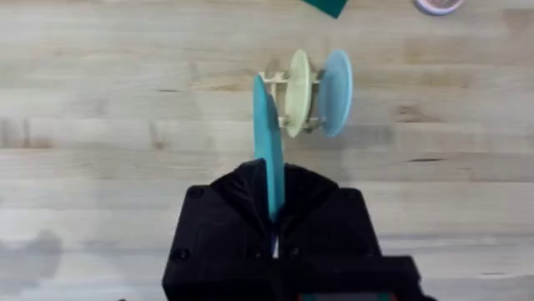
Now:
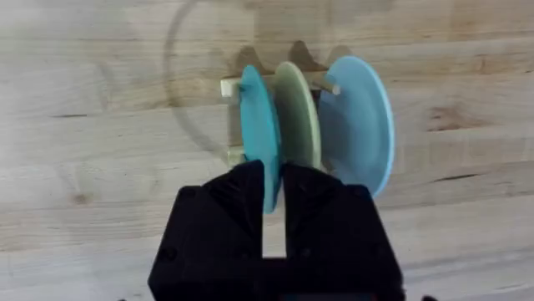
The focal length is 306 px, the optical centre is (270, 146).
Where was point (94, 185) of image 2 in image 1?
[170, 137]
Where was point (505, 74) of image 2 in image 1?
[448, 87]
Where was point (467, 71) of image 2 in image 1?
[420, 83]
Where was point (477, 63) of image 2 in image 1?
[426, 79]
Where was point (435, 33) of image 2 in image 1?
[395, 58]
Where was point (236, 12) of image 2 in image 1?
[273, 40]
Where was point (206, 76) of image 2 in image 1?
[251, 74]
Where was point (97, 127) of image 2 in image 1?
[181, 99]
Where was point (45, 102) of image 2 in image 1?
[156, 81]
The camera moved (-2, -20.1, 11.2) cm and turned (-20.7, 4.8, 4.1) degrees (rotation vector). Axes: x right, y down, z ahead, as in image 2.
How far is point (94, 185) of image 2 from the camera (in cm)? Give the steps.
Same point in image 1: (170, 137)
Lens distortion: small
Corrected for the turn = (170, 137) rotated by (20.7, -4.8, -4.1) degrees = (127, 27)
Disparity in y = 27 − 185 = -158 px
Pixels from centre = 27 − 146 = -119 px
Depth = (focal length × move down − pixels from centre × move ahead) / disparity = (306 × (-20.1) − (-119) × 11.2) / (-158) = (-6150.6 − (-1332.8)) / (-158) = -4817.8 / (-158) = 30.5 cm
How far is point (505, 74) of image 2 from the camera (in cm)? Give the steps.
Same point in image 1: (448, 87)
Lens distortion: small
Corrected for the turn = (448, 87) rotated by (20.7, -4.8, -4.1) degrees = (430, -50)
Disparity in y = -50 − 74 = -124 px
Pixels from centre = -50 − 146 = -196 px
Depth = (focal length × move down − pixels from centre × move ahead) / disparity = (306 × (-20.1) − (-196) × 11.2) / (-124) = (-6150.6 − (-2195.2)) / (-124) = -3955.4 / (-124) = 31.9 cm
